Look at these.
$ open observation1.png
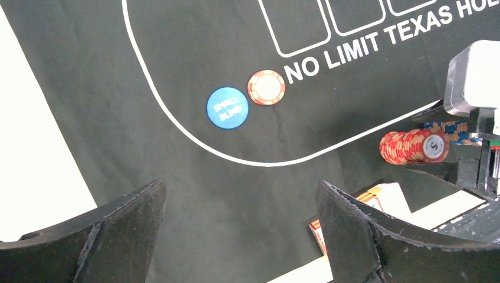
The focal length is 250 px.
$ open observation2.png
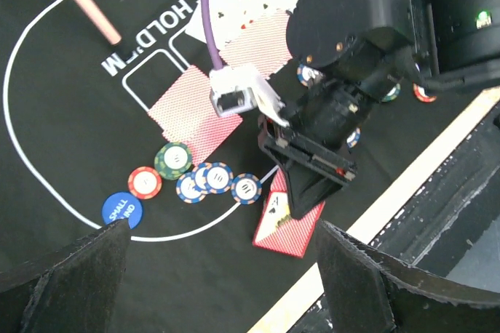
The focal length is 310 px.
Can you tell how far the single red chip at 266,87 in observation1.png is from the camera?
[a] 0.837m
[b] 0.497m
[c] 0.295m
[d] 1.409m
c
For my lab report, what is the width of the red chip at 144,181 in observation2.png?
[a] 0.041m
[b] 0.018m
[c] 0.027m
a
